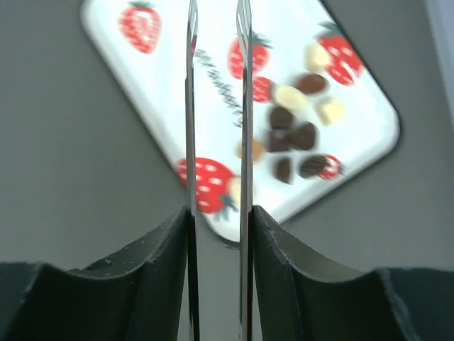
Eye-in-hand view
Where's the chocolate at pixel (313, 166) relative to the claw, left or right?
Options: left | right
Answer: right
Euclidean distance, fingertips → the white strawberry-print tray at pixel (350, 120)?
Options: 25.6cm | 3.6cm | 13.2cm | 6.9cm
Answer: 25.6cm
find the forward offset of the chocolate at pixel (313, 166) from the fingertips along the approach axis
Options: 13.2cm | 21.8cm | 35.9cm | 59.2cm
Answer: 13.2cm
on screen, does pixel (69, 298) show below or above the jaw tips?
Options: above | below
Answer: below
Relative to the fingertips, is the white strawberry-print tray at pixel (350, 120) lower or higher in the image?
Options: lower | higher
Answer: higher
